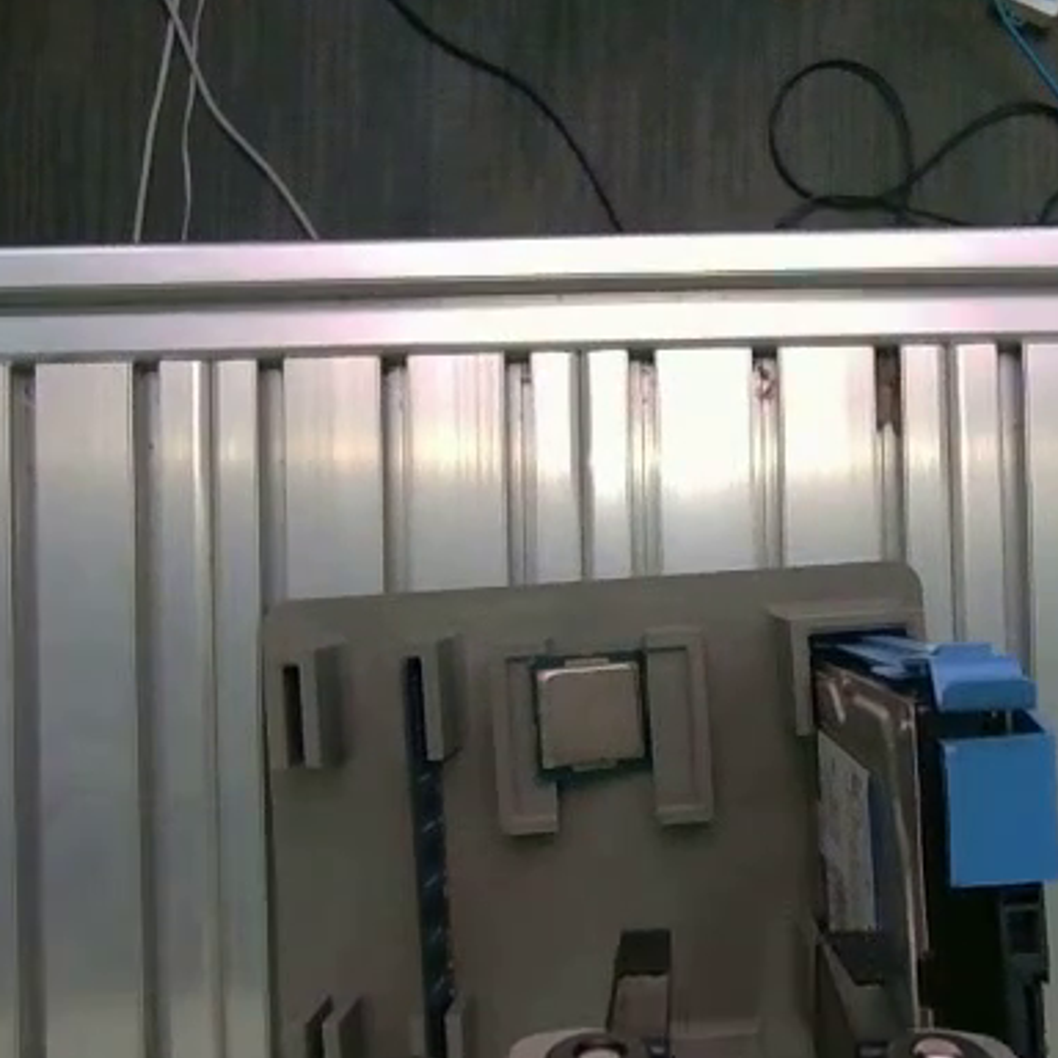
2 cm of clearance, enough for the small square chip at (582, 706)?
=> No
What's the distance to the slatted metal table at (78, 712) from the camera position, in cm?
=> About 34.9 cm
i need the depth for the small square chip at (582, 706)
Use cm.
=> About 33.4 cm
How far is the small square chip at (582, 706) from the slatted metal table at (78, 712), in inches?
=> About 6.5 in
